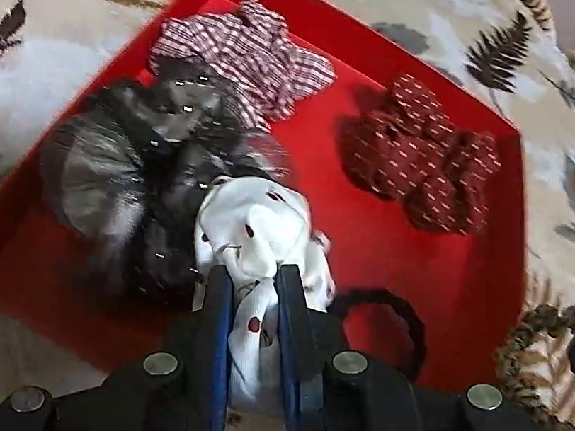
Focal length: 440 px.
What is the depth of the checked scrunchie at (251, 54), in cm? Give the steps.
Physical size ~ 8.2 cm
Edge pixels: (177, 18), (315, 95)
Size in pixels = sqrt((315 - 177)**2 + (95 - 18)**2) = 158 px
Distance from the camera = focal length * physical size / size in pixels = 440 * 8.2 / 158 = 22.8 cm
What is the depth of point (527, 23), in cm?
44.9
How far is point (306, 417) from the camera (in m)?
0.068
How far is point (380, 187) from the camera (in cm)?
22.3
